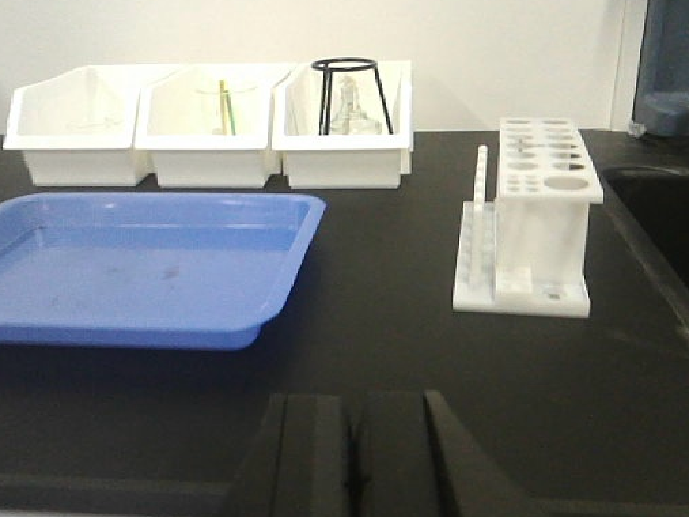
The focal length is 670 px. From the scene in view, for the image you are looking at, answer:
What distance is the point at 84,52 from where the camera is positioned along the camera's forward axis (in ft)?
3.428

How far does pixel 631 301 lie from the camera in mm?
518

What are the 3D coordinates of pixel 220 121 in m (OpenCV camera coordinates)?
(-0.154, -0.170, 0.844)

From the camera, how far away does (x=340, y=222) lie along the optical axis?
2.274ft

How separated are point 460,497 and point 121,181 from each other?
80.4 centimetres

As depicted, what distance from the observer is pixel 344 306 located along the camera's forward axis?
0.531 metres

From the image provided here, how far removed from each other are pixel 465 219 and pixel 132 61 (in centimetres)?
63.6

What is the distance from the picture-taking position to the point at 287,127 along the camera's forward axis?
0.778 m

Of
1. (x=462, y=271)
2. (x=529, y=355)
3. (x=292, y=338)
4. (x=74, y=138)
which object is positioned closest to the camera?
(x=529, y=355)

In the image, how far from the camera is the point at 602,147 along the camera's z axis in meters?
0.899

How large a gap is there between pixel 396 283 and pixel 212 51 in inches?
24.23

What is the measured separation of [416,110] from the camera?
101.9cm

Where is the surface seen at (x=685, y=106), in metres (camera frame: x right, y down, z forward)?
(0.449, -0.199, 0.887)

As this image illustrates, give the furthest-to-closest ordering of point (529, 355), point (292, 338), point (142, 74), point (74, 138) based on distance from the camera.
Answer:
point (142, 74)
point (74, 138)
point (292, 338)
point (529, 355)

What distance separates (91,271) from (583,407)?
42.6cm

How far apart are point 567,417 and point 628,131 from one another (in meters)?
0.687

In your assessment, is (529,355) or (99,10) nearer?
(529,355)

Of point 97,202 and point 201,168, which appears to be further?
point 201,168

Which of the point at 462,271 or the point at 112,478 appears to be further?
the point at 462,271

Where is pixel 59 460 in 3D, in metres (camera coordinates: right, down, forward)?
(-0.162, 0.115, 0.387)

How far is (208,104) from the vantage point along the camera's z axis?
82.7 centimetres

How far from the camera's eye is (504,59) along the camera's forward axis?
38.33 inches

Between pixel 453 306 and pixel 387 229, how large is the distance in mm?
171
